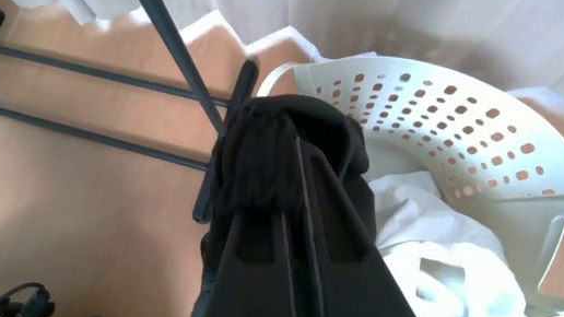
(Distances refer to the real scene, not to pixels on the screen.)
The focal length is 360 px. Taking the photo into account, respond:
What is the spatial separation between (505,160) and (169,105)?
71.2 cm

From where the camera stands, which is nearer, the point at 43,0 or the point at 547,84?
the point at 547,84

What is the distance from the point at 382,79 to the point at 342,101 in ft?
0.249

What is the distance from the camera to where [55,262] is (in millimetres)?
772

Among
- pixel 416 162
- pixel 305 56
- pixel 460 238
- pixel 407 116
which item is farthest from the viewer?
pixel 305 56

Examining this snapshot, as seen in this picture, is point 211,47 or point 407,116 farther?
point 211,47

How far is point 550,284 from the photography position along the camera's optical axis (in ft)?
2.490

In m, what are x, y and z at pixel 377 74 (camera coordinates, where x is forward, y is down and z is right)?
(0.571, -0.131, 0.149)

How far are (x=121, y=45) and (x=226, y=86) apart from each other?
319 mm

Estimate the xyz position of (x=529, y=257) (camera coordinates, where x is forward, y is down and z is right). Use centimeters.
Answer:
(49.2, 13.4, 33.3)

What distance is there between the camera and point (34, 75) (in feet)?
2.989

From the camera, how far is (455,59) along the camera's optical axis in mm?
772

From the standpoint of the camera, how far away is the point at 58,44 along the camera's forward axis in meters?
0.938

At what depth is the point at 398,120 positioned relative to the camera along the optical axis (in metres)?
0.694

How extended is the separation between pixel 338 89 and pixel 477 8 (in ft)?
0.909

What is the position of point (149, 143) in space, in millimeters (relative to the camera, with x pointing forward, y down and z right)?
(850, -36, -323)

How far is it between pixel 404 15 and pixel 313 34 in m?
0.202

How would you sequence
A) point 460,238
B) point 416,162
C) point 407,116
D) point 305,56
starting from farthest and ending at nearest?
point 305,56 → point 416,162 → point 407,116 → point 460,238

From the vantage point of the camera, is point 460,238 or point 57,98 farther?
point 57,98

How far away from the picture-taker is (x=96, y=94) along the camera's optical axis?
2.922 ft

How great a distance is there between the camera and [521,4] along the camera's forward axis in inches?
23.53

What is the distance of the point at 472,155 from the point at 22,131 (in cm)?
102.5

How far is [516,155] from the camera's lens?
55.9cm
